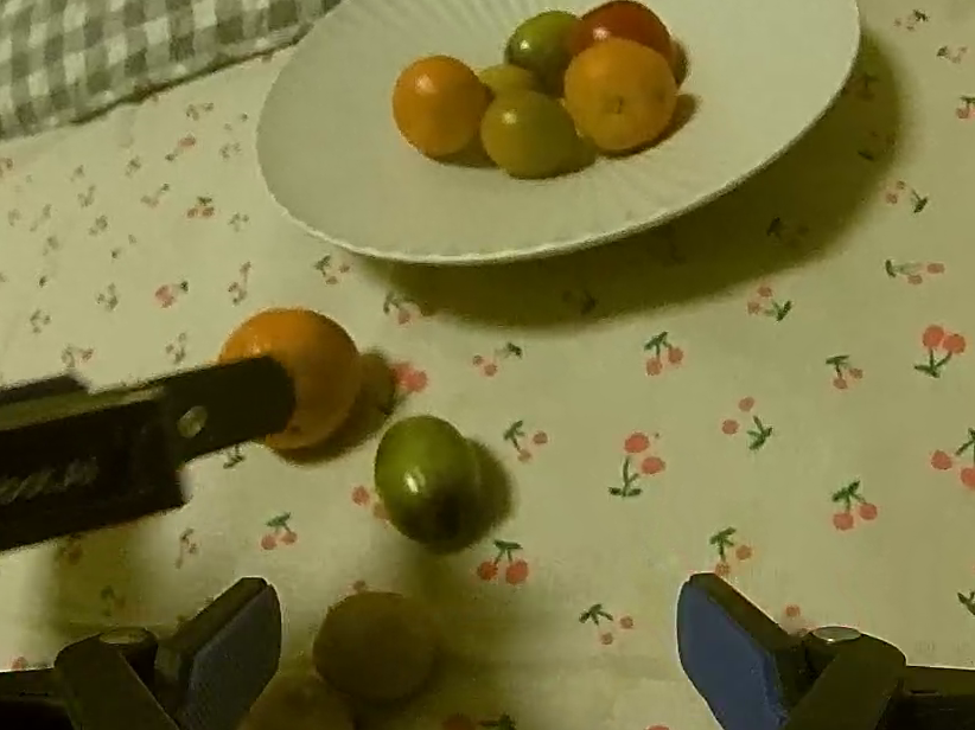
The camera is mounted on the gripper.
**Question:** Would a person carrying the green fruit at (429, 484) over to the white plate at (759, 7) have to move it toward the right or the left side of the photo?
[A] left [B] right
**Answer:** [B]

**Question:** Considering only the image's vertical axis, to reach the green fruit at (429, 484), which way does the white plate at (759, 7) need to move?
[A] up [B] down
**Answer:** [B]

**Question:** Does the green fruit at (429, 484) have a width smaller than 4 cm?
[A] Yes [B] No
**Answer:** [A]

